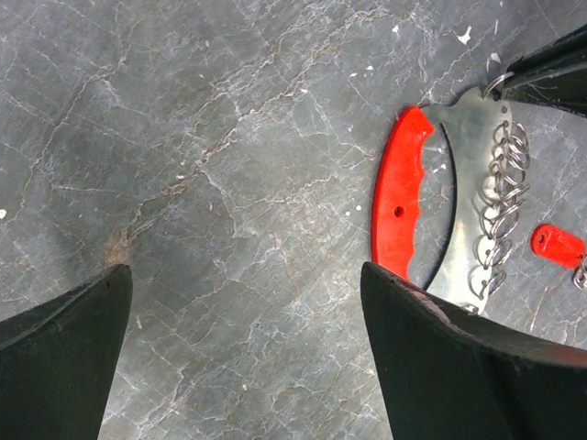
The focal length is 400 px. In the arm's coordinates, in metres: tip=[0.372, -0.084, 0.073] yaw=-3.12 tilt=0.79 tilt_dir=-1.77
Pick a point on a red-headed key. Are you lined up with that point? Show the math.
Red-headed key: pixel (558, 245)
Where the gripper would land if lowered vertically: (219, 243)
Offset right in the image ≈ 0.233 m
Offset up in the image ≈ -0.013 m
Image right, in the arm's axes = (cos(yaw), sin(yaw)) = (cos(-3.12), sin(-3.12)) = (-1.000, -0.022)
Image up, in the arm's axes = (-sin(yaw), cos(yaw)) = (0.022, -1.000)
Move = offset right · image right + offset up · image up = 0.233 · (-1.000, -0.022) + (-0.013) · (0.022, -1.000) = (-0.233, 0.008) m
Goal = tip + move = (0.372, -0.084) + (-0.233, 0.008) = (0.139, -0.076) m
Length of the move = √((-0.233)² + 0.008²) = 0.233 m
Lined up (within 0.02 m)? 0.233 ≥ 0.02, so no
